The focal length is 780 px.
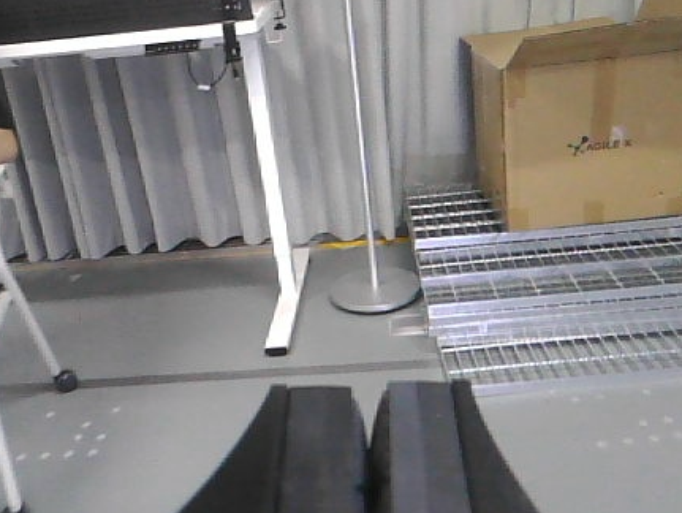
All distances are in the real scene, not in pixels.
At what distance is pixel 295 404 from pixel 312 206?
2.618 meters

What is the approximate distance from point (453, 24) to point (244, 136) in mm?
779

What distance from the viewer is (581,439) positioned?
1.616 meters

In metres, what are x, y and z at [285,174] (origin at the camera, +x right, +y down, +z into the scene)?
(-0.184, -0.273, 2.610)

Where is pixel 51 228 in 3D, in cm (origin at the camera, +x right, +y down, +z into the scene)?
(-99.4, -9.7, 273.9)

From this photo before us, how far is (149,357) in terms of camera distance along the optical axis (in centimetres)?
212.9

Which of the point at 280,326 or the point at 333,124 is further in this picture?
the point at 333,124

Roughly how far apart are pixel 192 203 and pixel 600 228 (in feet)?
4.457

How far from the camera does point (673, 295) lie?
75.24 inches

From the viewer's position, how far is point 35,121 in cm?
259.6

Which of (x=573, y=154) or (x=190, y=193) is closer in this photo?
(x=573, y=154)

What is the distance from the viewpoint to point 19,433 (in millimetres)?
1866

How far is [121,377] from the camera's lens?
204.6 centimetres

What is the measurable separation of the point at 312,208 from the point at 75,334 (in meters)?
0.881

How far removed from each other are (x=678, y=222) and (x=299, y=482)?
7.226 ft

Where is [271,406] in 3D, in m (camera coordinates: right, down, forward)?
(-0.010, 0.021, 0.110)

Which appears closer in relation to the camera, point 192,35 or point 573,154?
point 192,35

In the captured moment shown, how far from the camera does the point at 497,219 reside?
2.241 meters

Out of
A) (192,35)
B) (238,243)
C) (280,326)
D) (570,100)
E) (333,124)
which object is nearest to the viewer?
(192,35)

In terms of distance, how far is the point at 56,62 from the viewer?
2498 mm

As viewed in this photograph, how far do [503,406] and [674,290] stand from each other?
0.543 metres

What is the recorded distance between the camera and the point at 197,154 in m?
2.617

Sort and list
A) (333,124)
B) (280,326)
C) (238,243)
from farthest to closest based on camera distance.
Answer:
(238,243) → (333,124) → (280,326)
